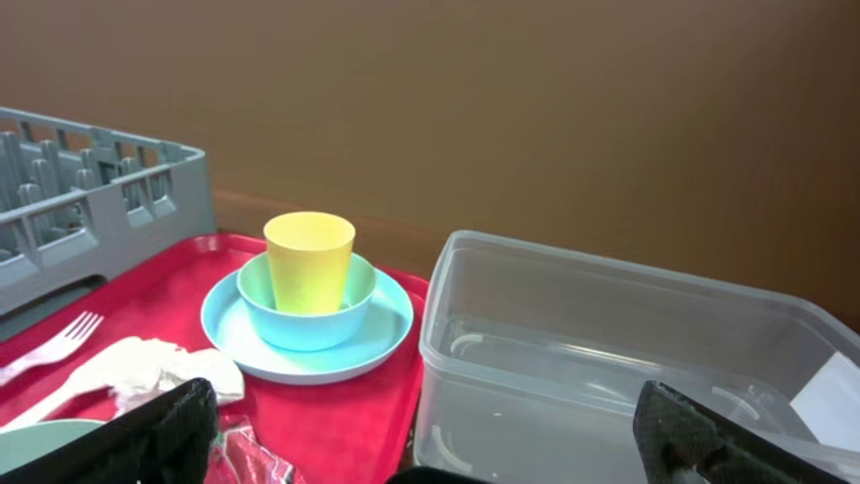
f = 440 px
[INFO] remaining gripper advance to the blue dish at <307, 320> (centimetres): 20.5
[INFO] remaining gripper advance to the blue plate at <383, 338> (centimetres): 24.4
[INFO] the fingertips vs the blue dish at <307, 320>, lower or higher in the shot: lower
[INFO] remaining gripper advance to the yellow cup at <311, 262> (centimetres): 23.4
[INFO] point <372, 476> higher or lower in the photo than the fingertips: lower
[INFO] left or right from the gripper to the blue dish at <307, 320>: left
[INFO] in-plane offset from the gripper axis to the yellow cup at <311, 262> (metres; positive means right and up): (-0.092, -0.088)
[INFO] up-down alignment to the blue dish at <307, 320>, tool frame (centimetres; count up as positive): -12.2
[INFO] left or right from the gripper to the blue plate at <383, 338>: left
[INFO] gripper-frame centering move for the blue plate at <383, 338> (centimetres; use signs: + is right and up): (-3.9, -16.8)
